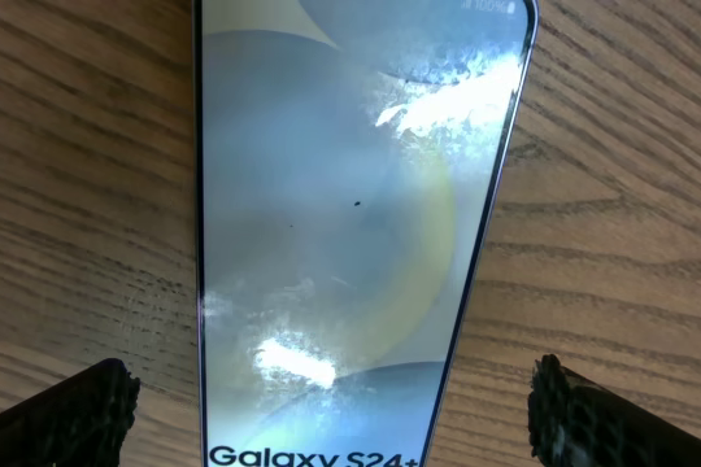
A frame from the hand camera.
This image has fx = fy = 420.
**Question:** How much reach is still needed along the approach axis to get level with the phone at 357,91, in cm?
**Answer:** 3.1cm.

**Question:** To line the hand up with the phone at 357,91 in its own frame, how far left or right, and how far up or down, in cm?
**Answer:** Right: 0.5cm, then up: 5.9cm.

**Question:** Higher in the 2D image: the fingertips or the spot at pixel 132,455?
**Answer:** The fingertips.

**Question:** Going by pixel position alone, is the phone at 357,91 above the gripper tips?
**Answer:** Yes.

